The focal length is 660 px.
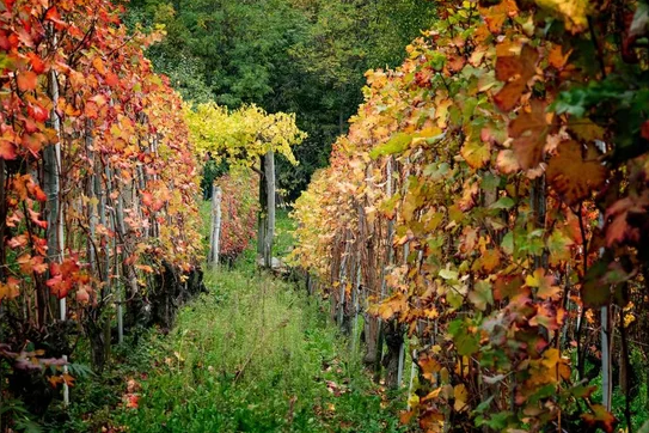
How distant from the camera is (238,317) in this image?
28.5ft

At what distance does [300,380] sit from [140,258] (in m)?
2.62

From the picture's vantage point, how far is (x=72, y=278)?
3.14 m

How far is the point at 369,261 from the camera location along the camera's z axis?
24.8 feet

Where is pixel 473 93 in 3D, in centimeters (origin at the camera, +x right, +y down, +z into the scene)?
(54, -45, 243)

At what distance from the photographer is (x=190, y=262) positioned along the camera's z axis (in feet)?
35.7

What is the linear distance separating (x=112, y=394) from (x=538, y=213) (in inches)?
163

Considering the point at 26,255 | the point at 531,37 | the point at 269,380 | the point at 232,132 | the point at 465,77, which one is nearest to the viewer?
the point at 531,37

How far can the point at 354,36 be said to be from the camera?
3429cm

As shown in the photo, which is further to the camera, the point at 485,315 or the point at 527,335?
the point at 485,315

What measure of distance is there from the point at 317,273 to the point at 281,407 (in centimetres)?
796

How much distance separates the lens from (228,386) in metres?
6.07

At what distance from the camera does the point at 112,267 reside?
6.63m

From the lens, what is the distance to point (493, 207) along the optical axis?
2239mm

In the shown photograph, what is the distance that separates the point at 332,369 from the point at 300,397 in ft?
5.68

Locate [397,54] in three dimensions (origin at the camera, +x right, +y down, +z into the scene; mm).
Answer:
(2442, -5426, 22306)

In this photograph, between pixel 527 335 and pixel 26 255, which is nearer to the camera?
pixel 527 335

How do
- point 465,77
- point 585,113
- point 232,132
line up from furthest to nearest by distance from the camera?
point 232,132 > point 465,77 > point 585,113

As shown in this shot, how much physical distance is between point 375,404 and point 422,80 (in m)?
3.35

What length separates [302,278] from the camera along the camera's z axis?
17851mm

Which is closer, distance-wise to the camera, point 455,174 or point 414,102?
point 455,174

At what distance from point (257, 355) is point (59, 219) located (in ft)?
10.4

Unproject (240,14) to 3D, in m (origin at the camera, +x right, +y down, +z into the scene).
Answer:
(-4.46, -10.74, 35.41)
